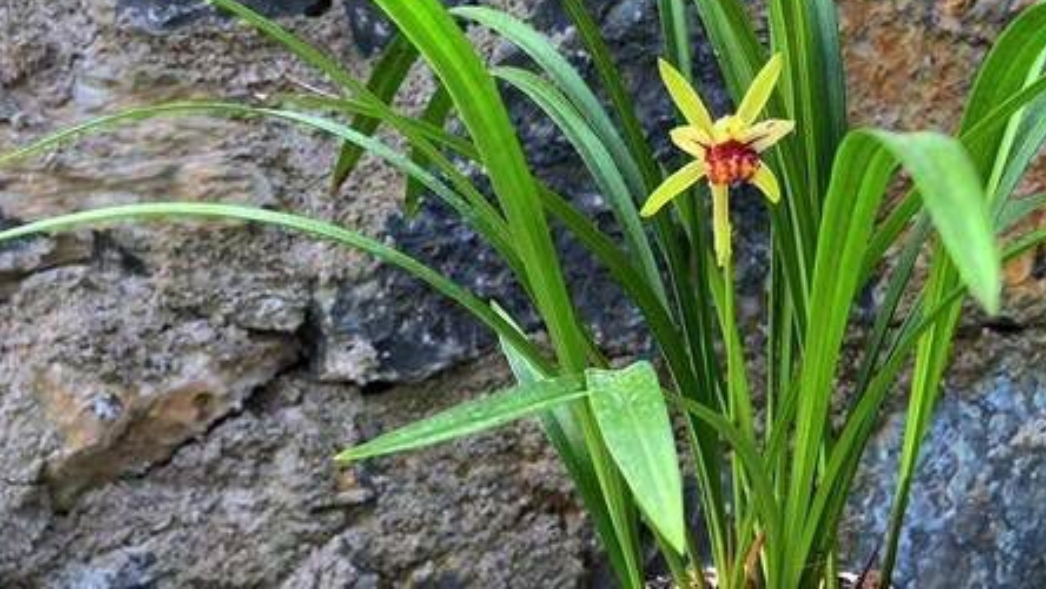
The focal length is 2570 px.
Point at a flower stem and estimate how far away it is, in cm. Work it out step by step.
Position in the image: (736, 392)
Opposite edges: (729, 260), (738, 557)
Size in the image = sqrt((738 - 729)**2 + (557 - 260)**2) = 297 px
Real size ~ 9.0 cm
Depth = focal length * real size / size in the image = 2570 * 9.0 / 297 = 77.9 cm
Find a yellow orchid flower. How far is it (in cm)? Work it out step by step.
Position in the image: (722, 149)
Opposite edges: (715, 260), (776, 55)
Size in the image = sqrt((776 - 715)**2 + (260 - 55)**2) = 214 px
Real size ~ 5.9 cm
Depth = focal length * real size / size in the image = 2570 * 5.9 / 214 = 70.9 cm
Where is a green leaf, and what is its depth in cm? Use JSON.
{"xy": [455, 81], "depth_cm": 68.3}
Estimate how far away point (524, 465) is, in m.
0.919
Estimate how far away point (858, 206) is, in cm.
66.8
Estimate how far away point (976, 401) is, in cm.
95.3
